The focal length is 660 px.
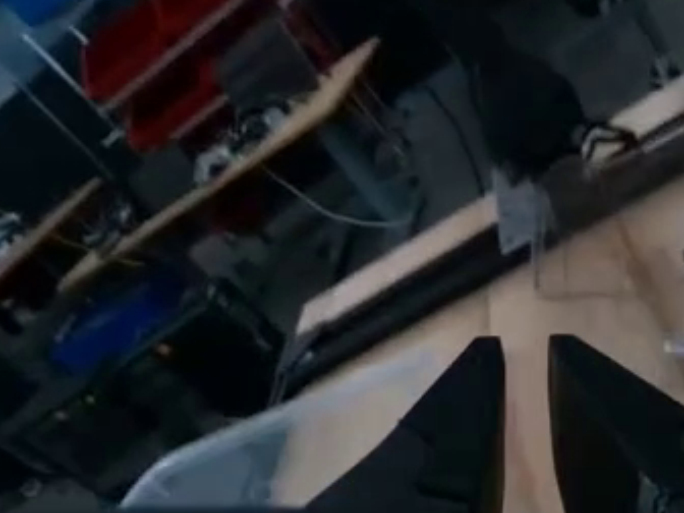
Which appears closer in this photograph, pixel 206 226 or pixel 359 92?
pixel 359 92

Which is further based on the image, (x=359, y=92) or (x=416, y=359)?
(x=359, y=92)

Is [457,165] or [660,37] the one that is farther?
[457,165]

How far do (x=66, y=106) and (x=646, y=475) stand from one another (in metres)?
4.211

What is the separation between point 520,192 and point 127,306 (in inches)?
106.41

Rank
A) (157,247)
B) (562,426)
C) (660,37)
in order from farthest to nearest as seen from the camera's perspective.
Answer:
(157,247)
(660,37)
(562,426)

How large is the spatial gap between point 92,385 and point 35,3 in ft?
6.154

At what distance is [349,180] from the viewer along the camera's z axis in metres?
2.945

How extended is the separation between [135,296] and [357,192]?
1113mm

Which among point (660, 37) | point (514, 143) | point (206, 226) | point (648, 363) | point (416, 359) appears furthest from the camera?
point (206, 226)

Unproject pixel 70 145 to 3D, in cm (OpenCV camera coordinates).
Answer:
(-152.3, -63.6, 407.3)

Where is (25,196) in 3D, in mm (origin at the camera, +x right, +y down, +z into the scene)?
(-1838, -357, 4257)

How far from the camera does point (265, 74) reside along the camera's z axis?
117.91 inches

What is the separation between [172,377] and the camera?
100.02 inches

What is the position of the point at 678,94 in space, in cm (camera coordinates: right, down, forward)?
(34.7, -16.8, 63.1)

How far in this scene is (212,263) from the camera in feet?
12.276

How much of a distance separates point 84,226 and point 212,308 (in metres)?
1.288

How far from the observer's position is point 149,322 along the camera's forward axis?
306.6 cm

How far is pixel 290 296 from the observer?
3211 millimetres

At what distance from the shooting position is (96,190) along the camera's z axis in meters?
3.499

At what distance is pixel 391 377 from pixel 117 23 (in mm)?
3284

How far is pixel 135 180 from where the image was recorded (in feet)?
9.589

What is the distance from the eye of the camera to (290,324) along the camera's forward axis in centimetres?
295.3
